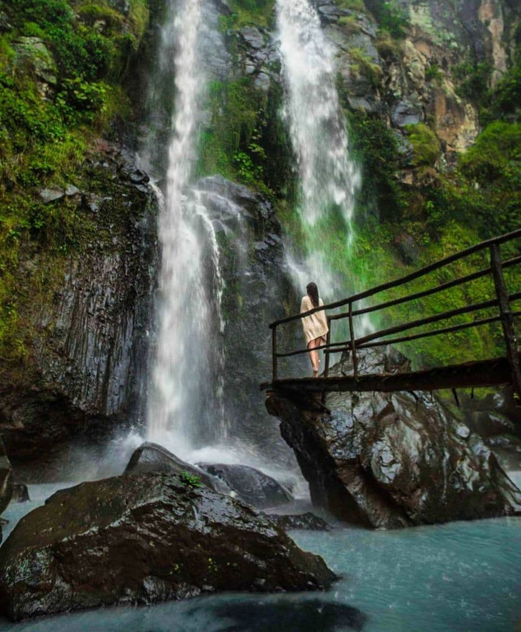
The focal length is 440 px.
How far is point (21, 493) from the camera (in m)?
6.605
